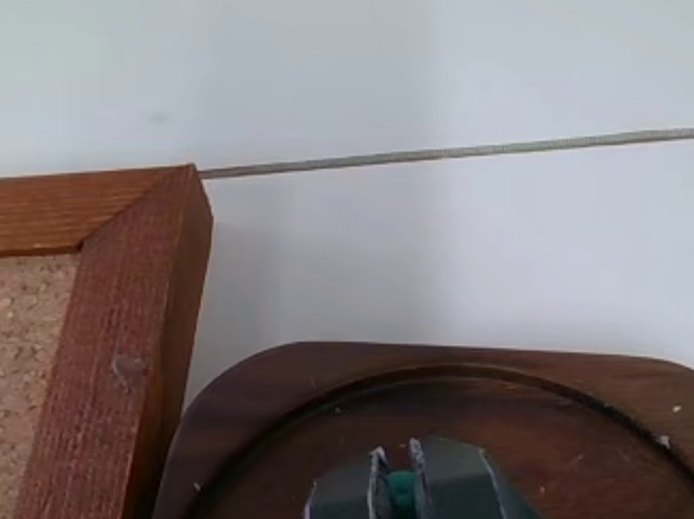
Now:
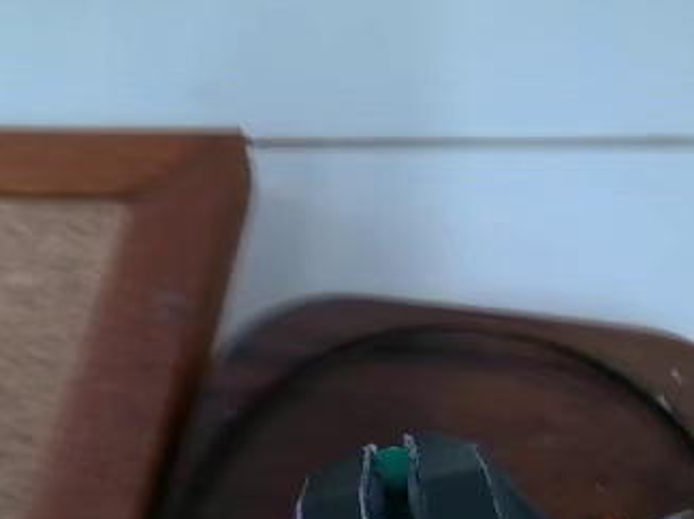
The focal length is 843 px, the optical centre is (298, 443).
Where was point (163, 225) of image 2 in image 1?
[116, 279]
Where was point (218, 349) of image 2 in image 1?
[182, 415]
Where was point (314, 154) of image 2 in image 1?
[278, 180]
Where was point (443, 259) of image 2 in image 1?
[421, 286]
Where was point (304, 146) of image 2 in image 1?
[266, 171]
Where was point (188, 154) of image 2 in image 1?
[139, 198]
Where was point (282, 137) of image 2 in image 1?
[243, 164]
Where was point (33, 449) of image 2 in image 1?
out of view
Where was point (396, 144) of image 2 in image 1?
[364, 161]
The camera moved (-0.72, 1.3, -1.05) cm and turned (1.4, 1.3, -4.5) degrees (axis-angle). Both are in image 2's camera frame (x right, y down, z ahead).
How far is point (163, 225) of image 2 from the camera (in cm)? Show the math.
In image 1: (116, 279)
Lens distortion: small
Corrected for the turn = (116, 279) rotated by (-1.4, -1.3, 4.5) degrees = (109, 285)
Disparity in y = 285 − 225 = 60 px
Pixels from centre = 285 − 443 = -158 px
Depth = (focal length × move down − pixels from centre × move ahead) ÷ disparity = (843 × 1.3 − (-158) × (-1.05)) ÷ 60 = (1095.9 − 165.9) ÷ 60 = 930 ÷ 60 = 15.5 cm
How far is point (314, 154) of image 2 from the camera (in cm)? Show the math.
In image 1: (278, 180)
Lens distortion: small
Corrected for the turn = (278, 180) rotated by (-1.4, -1.3, 4.5) degrees = (279, 201)
Disparity in y = 201 − 154 = 47 px
Pixels from centre = 201 − 443 = -242 px
Depth = (focal length × move down − pixels from centre × move ahead) ÷ disparity = (843 × 1.3 − (-242) × (-1.05)) ÷ 47 = (1095.9 − 254.1) ÷ 47 = 841.8 ÷ 47 = 17.9 cm
